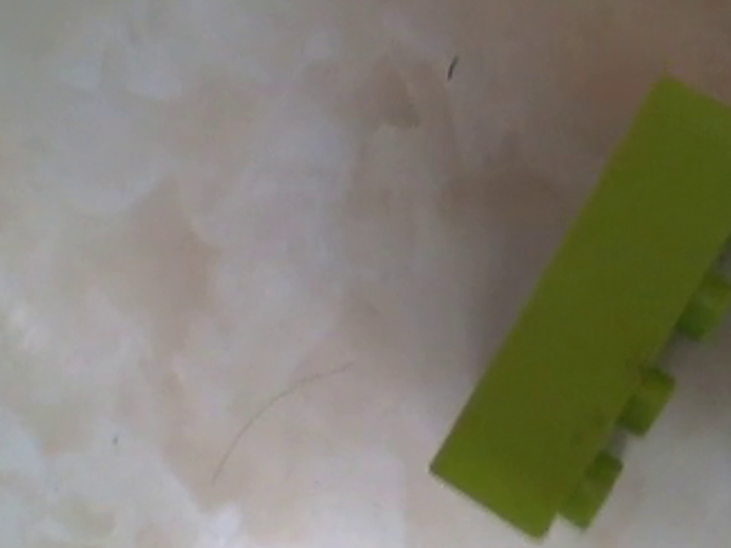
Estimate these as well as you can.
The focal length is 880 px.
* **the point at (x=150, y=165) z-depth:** 18.0 cm
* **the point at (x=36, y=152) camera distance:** 19.0 cm
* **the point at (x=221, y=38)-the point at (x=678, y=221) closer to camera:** The point at (x=678, y=221)
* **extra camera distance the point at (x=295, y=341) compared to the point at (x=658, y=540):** 2.7 cm
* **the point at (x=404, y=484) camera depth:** 15.7 cm
